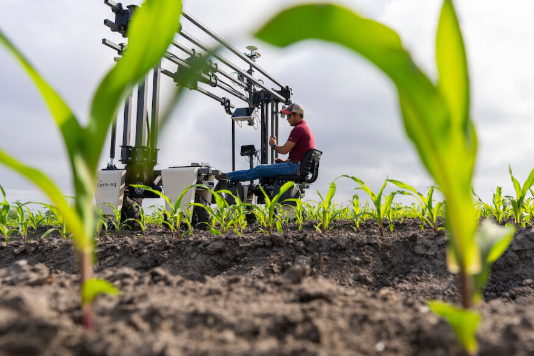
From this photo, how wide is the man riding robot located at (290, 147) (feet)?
approx. 1.4ft

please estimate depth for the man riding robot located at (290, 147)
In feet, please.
approx. 13.4ft

